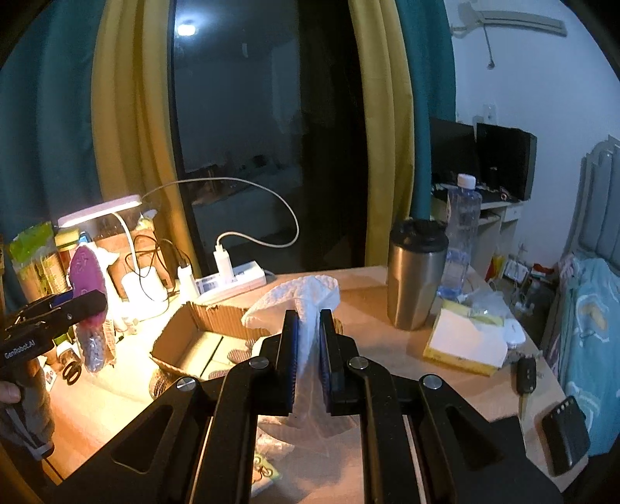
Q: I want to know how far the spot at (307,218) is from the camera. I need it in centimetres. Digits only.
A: 97.6
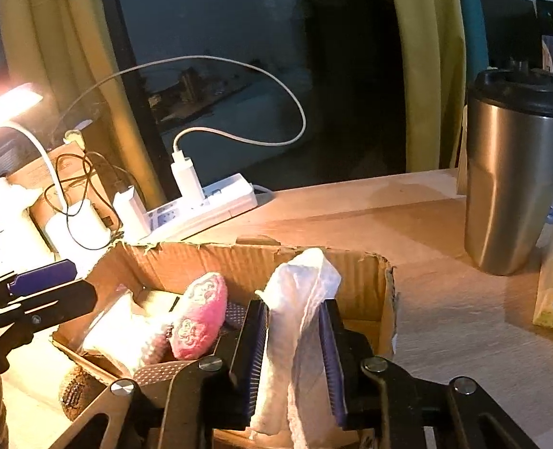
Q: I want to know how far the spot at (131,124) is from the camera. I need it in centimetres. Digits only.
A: 45.5
